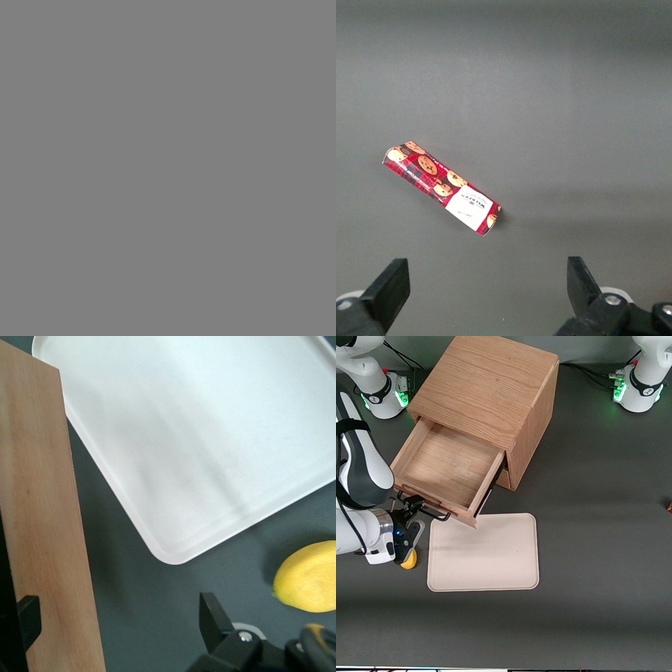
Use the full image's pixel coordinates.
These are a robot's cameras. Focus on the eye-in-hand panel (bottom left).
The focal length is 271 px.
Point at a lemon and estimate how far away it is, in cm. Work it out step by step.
Pixel: (317, 576)
Edge pixels: (314, 543), (314, 612)
Apparent size = 612 − 543 = 69 px
True size ≈ 6.4 cm
Depth = focal length × true size / apparent size = 271 × 6.4 / 69 = 25.1 cm
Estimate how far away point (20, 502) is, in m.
0.163
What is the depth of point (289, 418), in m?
0.272
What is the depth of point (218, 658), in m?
0.080
